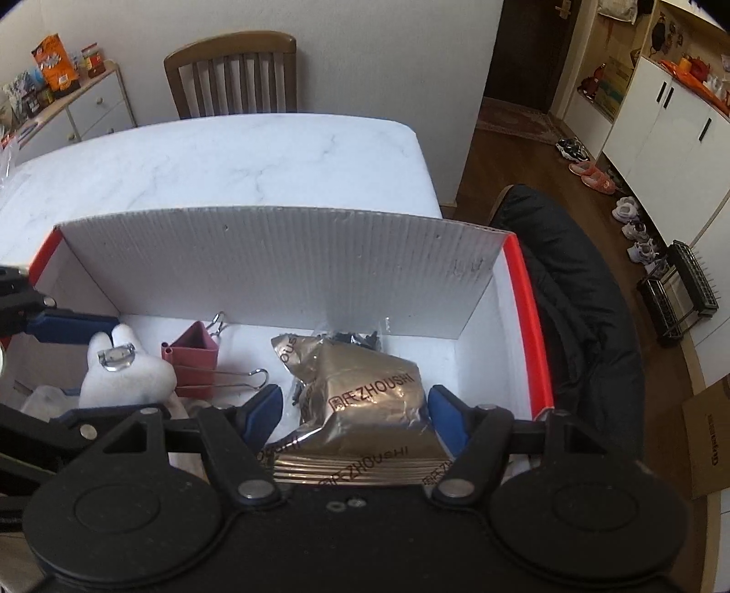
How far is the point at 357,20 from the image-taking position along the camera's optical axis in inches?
28.28

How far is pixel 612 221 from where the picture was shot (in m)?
1.509

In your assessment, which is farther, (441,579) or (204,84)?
(204,84)

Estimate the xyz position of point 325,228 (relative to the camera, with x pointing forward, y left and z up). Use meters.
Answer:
(0.158, 0.016, 0.040)

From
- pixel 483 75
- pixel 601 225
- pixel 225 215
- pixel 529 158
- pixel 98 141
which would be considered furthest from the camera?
pixel 529 158

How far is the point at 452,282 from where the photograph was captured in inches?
7.08

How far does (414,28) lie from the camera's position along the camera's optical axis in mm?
731

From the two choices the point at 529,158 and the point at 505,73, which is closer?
the point at 529,158

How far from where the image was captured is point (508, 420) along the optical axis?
3.39 inches

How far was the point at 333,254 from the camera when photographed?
0.564 ft

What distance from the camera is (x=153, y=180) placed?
33.9cm

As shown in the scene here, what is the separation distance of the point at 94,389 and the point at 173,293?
0.106 metres

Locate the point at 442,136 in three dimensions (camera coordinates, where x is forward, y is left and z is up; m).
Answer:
(1.062, -0.296, 0.621)

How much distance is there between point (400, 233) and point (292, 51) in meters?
0.954

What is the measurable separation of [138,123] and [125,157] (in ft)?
3.109

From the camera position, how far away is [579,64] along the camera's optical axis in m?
1.604

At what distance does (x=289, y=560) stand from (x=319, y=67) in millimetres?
1150

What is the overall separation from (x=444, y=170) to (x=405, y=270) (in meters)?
1.178

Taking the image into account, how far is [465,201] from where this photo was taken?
4.821ft

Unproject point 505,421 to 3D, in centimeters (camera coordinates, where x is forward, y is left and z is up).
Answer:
(8.6, -4.1, -3.1)

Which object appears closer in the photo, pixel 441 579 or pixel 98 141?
pixel 441 579

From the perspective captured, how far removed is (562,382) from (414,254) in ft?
0.497

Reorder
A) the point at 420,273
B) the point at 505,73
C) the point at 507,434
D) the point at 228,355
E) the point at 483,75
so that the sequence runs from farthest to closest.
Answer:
the point at 505,73
the point at 483,75
the point at 228,355
the point at 420,273
the point at 507,434
